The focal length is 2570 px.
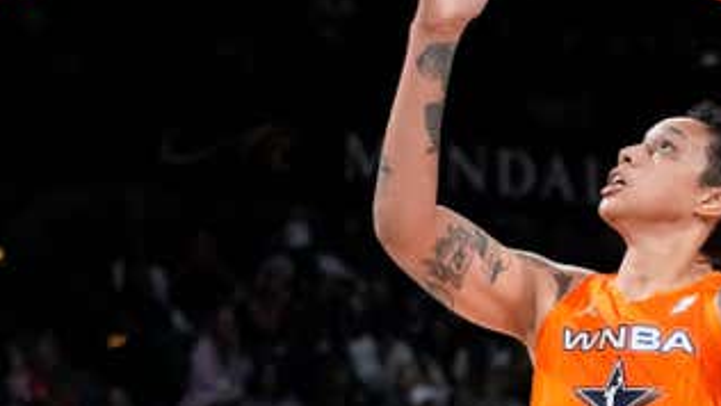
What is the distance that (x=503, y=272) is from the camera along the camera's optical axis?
5261mm

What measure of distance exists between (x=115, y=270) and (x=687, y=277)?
13.1m

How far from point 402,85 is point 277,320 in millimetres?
12709

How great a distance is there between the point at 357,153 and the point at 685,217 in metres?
15.6

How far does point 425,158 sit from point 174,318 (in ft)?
41.3

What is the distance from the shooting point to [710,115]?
5285 millimetres

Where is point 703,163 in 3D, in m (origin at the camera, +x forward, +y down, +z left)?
(5.21, -0.08, -0.70)

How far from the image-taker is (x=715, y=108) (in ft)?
17.4

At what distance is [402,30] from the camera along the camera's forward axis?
2106cm

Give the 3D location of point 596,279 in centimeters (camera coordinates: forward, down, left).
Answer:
(524, 16, -48)

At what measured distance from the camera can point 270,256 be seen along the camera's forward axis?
18.7 meters

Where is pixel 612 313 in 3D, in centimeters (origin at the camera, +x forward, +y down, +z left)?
(507, 22, -50)

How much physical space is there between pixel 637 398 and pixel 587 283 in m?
0.38

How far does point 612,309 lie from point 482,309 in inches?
12.0

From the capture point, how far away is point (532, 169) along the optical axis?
2169 centimetres

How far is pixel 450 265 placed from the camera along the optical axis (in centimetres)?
523

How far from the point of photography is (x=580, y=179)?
72.0 ft

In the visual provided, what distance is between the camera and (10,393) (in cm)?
1546
